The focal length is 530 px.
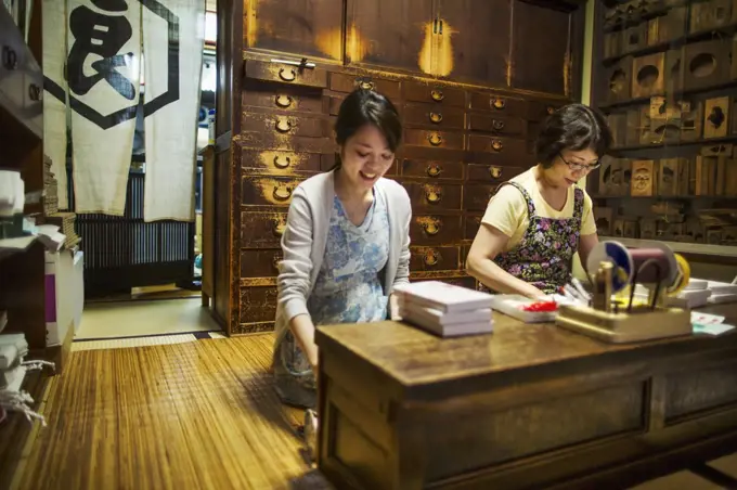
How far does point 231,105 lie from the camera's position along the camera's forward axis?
2.71 metres

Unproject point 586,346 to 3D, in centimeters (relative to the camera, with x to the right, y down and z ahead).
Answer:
(40, 18, 97)

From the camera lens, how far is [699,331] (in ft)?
3.60

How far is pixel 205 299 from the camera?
350 centimetres

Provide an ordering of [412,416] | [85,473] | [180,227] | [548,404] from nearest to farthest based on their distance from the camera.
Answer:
[412,416], [548,404], [85,473], [180,227]

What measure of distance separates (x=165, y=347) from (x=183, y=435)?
1008mm

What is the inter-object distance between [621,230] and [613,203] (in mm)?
248

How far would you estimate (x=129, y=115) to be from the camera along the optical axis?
3.41m

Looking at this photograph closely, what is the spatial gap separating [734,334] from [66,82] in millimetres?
3529

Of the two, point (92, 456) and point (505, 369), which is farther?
point (92, 456)

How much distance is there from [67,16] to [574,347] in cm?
346

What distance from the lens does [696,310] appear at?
1.29 m

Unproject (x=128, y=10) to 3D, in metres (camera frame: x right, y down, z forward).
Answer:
(-1.49, -1.46, 3.32)

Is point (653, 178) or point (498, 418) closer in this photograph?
point (498, 418)

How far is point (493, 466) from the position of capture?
95 centimetres

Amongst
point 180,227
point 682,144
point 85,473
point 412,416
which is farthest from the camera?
point 180,227

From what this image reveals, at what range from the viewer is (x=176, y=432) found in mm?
1586

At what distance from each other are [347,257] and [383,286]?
19 cm

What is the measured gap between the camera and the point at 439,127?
10.5 feet

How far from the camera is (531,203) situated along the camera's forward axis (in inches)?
66.6

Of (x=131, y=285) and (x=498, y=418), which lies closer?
(x=498, y=418)

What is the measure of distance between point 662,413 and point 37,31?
2.29 metres

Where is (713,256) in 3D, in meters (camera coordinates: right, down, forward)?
(1.87, 0.06, 2.89)
